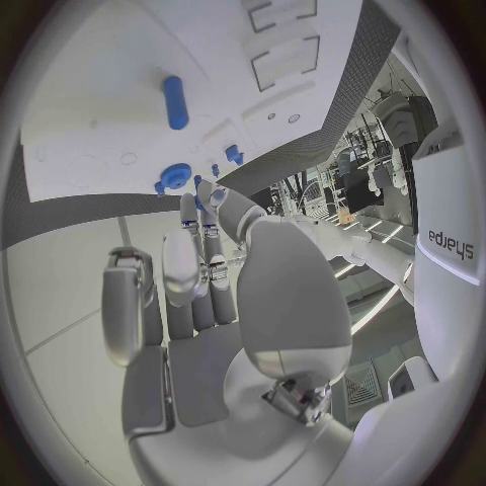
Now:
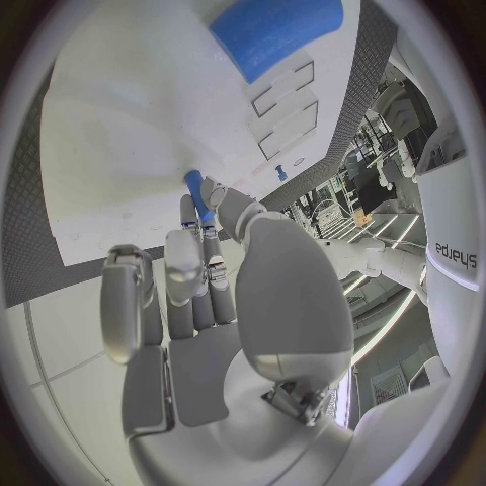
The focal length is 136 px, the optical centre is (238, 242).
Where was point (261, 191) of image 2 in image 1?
[251, 148]
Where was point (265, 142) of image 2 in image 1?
[260, 63]
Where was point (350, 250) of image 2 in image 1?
[338, 233]
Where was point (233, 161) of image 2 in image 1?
[222, 89]
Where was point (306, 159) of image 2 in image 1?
[301, 121]
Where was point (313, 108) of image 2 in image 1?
[314, 43]
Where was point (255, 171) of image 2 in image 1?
[246, 113]
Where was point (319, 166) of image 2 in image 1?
[313, 140]
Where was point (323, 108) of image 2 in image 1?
[324, 61]
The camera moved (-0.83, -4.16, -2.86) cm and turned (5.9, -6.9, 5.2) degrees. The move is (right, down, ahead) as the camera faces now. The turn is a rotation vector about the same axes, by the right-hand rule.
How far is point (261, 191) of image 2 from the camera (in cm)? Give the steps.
Match in image 1: (251, 148)
Lens distortion: too large to triangulate
Estimated depth: about 29.2 cm
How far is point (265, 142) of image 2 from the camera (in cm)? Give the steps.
Match in image 1: (260, 63)
Lens distortion: too large to triangulate
Estimated depth: about 12.1 cm
